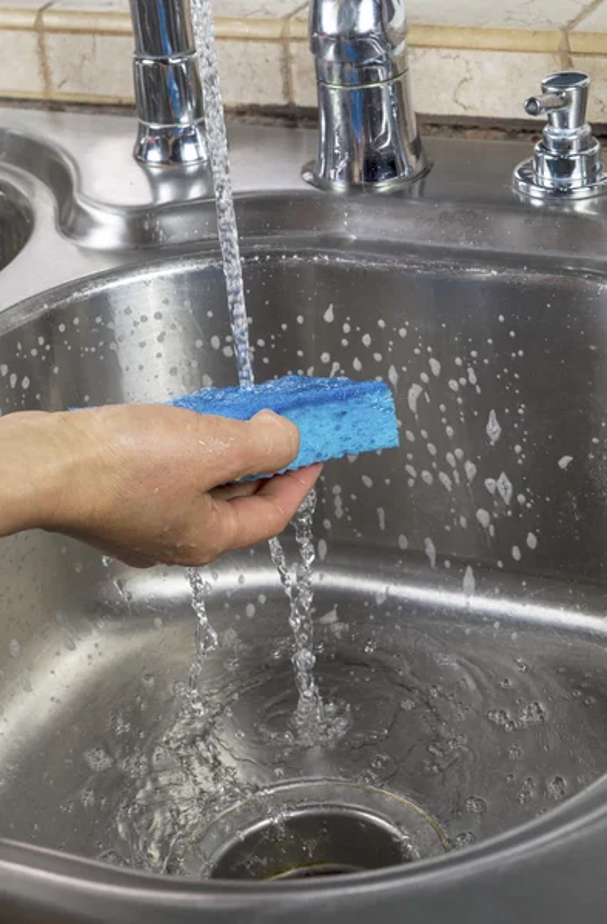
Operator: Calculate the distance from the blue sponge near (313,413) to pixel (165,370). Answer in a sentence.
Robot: Pixel (165,370) lies at a distance from the blue sponge near (313,413) of about 21.4 centimeters.
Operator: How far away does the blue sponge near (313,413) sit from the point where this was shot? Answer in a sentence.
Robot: The blue sponge near (313,413) lies at roughly 91.1 centimeters from the camera.
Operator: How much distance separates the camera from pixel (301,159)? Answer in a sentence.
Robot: From the viewpoint of this photo, pixel (301,159) is 116.0 centimeters away.
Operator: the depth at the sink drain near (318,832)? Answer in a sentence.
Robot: The distance from the camera to the sink drain near (318,832) comes out to 99.1 centimeters.
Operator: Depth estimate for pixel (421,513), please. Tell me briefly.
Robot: Pixel (421,513) sits 110.4 centimeters from the camera.
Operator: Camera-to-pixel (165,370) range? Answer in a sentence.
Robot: Relative to the camera, pixel (165,370) sits at a depth of 110.9 centimeters.
